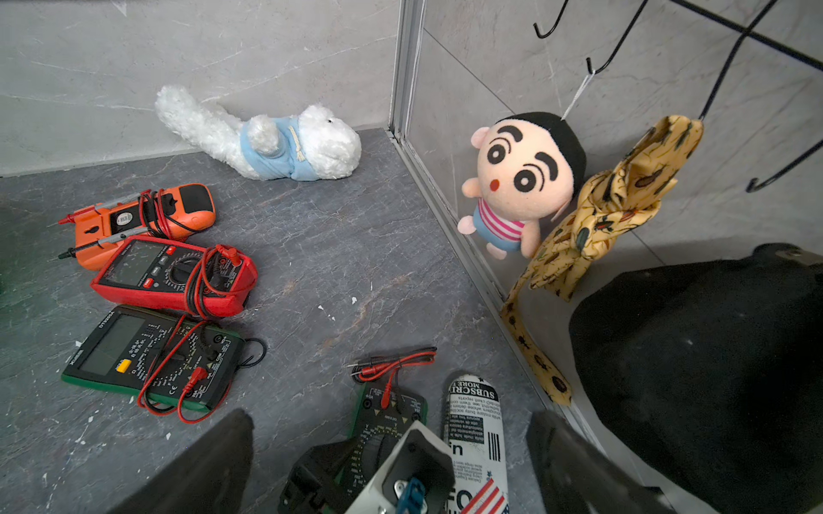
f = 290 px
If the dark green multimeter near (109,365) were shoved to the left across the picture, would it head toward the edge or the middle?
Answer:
The edge.
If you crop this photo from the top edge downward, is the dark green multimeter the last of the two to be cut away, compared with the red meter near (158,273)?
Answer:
Yes.
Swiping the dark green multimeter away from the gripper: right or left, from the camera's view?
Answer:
Left.
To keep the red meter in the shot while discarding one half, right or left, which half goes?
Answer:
Right.
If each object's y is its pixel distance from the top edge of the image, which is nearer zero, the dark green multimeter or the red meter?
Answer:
The red meter.
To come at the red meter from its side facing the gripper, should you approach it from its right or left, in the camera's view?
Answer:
Right.
